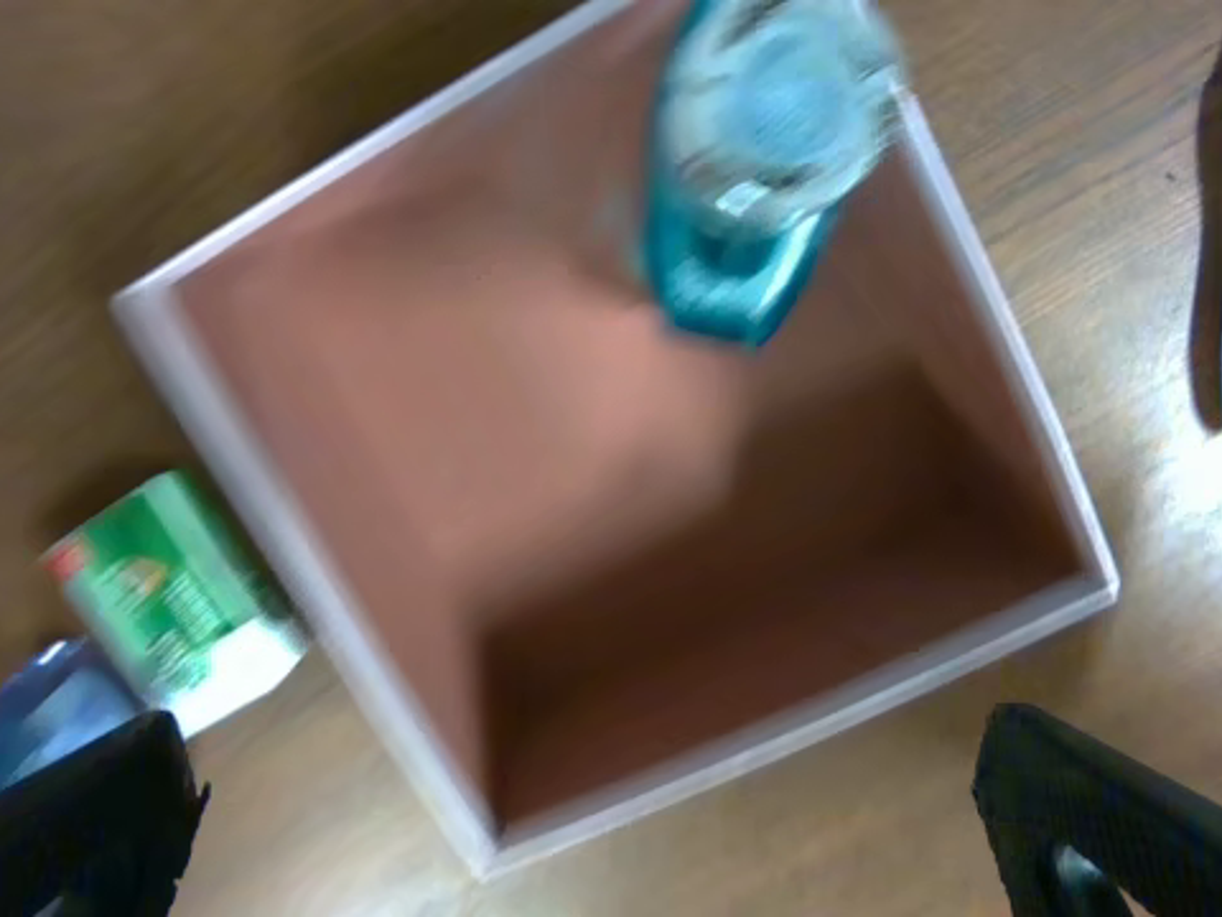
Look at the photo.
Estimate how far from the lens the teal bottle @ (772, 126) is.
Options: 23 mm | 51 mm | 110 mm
110 mm
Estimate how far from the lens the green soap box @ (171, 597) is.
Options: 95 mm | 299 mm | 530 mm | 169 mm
299 mm
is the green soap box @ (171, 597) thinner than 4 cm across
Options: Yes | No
No
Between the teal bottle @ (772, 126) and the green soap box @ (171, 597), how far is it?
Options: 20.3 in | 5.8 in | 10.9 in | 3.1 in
10.9 in
